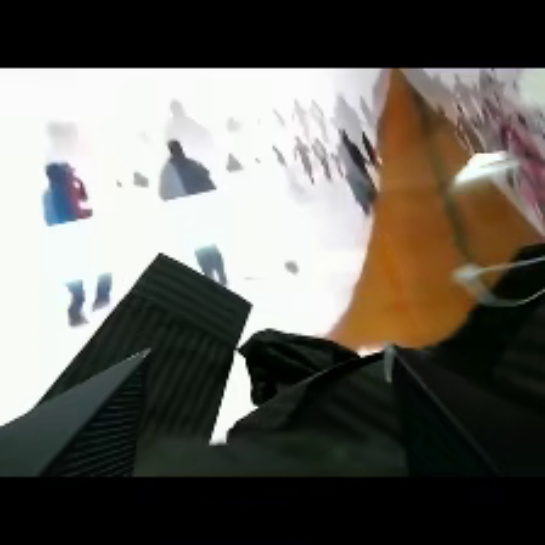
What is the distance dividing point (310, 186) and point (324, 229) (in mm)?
52

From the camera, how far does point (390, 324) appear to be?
64.1cm

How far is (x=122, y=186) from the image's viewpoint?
1.862 ft

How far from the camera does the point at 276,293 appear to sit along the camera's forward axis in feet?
1.970

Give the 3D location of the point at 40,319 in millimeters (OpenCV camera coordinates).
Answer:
(-186, 33, 507)

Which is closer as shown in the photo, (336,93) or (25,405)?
(25,405)

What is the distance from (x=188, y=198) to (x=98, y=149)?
98 mm

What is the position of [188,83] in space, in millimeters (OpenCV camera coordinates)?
(-70, -212, 625)

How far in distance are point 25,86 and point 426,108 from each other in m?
0.482

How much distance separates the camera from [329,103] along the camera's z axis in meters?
0.693

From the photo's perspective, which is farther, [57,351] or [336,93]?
[336,93]

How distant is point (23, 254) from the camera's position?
518 millimetres

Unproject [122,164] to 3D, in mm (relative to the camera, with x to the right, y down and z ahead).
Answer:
(-128, -115, 573)

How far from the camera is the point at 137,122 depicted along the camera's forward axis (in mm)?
590

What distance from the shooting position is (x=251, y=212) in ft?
2.015

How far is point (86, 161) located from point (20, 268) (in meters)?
0.122

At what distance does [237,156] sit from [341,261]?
16.0 centimetres

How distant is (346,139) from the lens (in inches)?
27.11

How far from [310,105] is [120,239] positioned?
284mm

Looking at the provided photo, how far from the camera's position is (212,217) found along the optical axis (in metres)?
0.595
